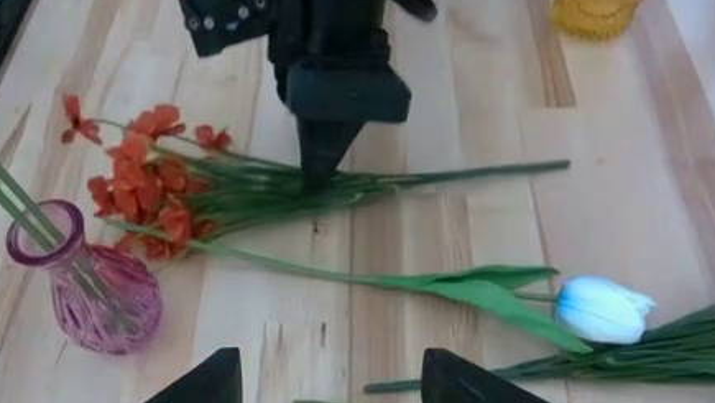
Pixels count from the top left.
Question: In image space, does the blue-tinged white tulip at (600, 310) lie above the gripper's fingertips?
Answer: yes

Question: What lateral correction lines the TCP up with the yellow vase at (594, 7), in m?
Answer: 0.228 meters to the right

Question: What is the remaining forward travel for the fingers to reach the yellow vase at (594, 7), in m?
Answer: approximately 0.358 meters

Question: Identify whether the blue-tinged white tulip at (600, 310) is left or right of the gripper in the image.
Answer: right

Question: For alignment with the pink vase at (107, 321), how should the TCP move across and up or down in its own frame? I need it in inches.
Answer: 4.2 inches to the left, 2.6 inches down

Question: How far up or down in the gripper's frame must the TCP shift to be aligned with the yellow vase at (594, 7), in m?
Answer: 0.116 meters up

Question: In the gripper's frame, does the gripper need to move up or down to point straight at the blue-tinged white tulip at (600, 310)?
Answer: down

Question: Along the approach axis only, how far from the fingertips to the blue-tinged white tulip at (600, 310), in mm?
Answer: approximately 169 millimeters

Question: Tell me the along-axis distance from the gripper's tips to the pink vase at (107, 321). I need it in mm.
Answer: approximately 172 millimeters

